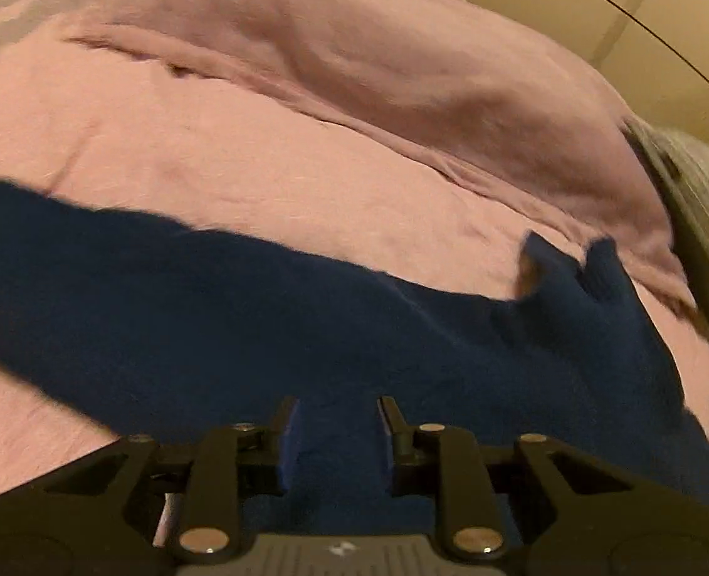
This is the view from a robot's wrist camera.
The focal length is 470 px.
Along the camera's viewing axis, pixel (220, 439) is 9.6 cm out.
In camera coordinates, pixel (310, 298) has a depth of 28.0 cm.
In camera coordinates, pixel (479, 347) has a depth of 30.5 cm.
